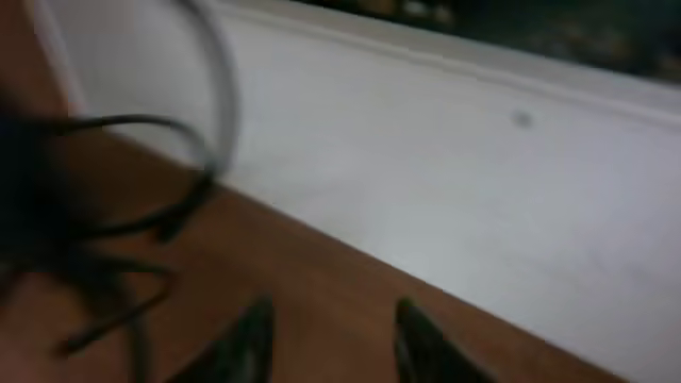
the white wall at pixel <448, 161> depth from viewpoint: 47.9 cm
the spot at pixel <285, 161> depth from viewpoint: 64.7 cm
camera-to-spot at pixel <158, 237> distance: 64.5 cm
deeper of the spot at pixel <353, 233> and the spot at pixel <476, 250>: the spot at pixel <353, 233>
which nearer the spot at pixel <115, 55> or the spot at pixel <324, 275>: the spot at pixel <324, 275>
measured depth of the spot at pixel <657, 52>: 35.3 cm
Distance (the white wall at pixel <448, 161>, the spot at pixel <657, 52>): 23.9 cm
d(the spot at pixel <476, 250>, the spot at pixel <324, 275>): 25.8 cm
